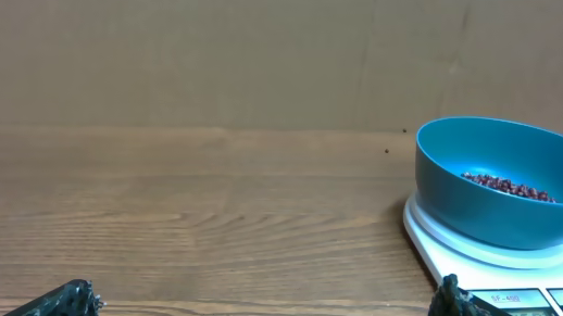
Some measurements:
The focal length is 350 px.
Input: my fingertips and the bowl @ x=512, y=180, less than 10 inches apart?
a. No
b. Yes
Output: a
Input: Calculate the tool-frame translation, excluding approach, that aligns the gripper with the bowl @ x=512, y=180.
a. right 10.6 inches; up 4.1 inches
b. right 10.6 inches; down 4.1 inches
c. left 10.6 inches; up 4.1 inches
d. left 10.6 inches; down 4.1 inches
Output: b
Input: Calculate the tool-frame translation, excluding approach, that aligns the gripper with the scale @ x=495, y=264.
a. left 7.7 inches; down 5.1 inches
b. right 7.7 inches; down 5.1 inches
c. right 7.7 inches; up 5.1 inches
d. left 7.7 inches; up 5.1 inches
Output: b
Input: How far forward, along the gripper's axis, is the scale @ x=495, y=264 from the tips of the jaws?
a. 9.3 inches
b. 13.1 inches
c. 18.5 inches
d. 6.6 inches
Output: d
